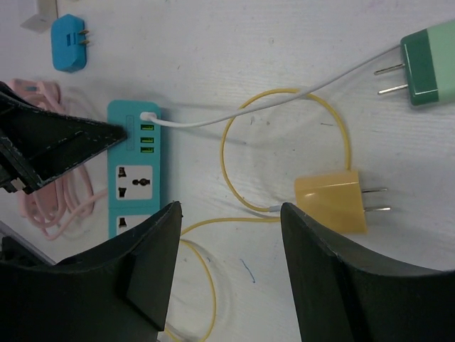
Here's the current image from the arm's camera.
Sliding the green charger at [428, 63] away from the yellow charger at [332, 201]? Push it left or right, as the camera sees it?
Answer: right
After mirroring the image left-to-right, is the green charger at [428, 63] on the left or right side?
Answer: left
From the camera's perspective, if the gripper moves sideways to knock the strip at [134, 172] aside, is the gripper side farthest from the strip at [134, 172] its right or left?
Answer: right
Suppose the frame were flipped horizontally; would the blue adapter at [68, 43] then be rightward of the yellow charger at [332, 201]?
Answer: yes
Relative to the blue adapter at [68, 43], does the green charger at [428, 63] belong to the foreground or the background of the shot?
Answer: the foreground
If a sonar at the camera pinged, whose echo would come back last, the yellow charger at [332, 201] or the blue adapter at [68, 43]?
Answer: the blue adapter
